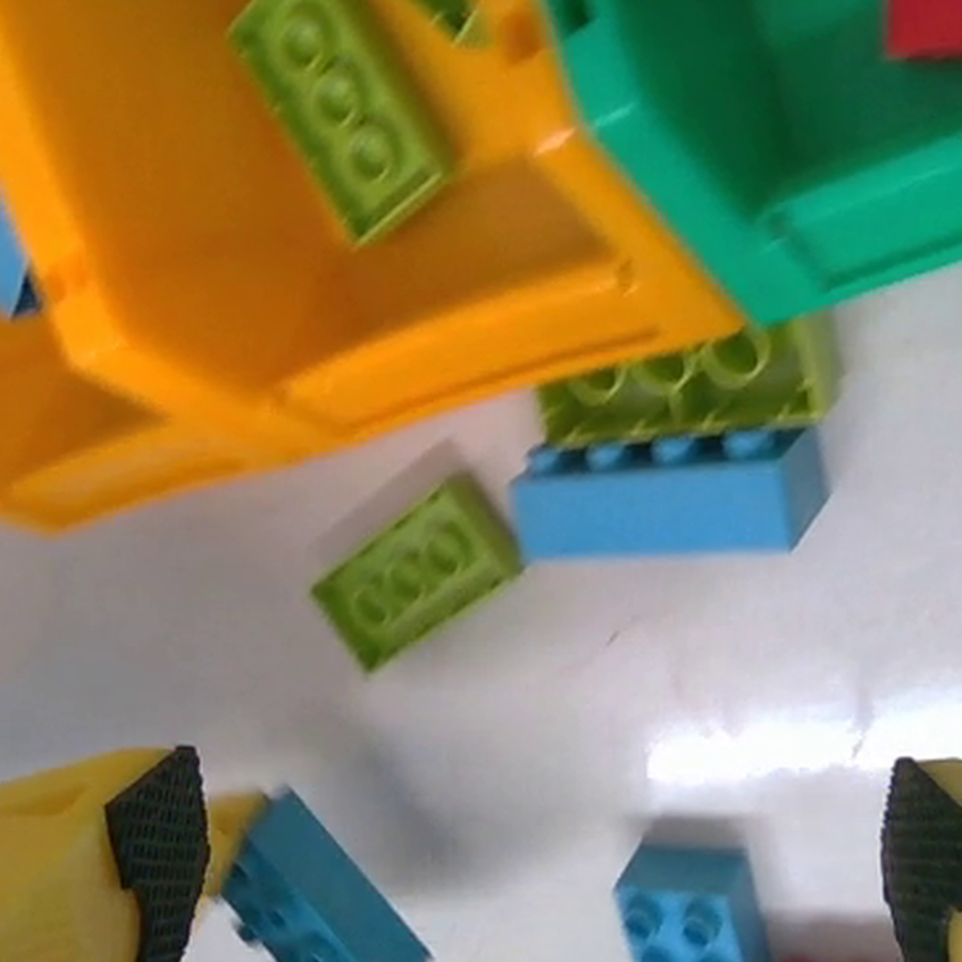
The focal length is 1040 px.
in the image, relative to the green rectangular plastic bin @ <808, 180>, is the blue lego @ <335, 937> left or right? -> left
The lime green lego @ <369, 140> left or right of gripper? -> left
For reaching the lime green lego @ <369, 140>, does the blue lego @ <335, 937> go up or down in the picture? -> up
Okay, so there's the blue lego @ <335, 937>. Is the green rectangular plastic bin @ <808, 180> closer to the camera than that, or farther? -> closer
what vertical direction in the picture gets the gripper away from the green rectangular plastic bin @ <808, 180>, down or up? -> down
